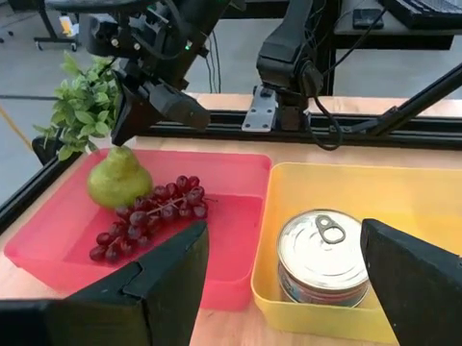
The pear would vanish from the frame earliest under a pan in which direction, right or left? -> right
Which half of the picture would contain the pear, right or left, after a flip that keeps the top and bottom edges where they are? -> right
